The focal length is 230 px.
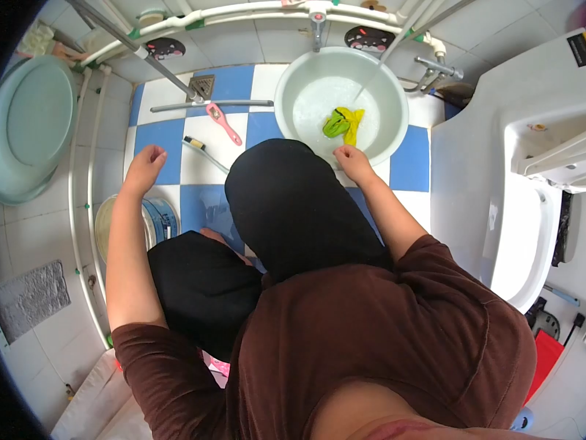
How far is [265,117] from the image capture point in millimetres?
697

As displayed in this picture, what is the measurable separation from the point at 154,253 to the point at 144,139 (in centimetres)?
61.4

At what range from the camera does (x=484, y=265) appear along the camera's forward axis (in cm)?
41.5

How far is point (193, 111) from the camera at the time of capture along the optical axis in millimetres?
693

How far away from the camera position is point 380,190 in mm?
425

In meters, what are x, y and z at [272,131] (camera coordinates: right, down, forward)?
(-0.073, -0.286, 0.698)

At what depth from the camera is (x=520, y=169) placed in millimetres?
283

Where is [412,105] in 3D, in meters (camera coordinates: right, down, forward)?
(0.433, -0.428, 0.672)

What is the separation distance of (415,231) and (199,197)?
2.249 feet

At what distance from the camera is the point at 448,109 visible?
2.166 ft

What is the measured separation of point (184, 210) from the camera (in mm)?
750

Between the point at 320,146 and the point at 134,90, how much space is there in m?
0.828

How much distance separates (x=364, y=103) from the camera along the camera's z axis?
66.8 cm

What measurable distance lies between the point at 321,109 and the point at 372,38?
0.298m

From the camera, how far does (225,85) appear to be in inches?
26.99

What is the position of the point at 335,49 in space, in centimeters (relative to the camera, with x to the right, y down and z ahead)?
(11.5, -52.0, 53.7)

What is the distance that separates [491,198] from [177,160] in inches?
38.41

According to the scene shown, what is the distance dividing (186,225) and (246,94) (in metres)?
0.507
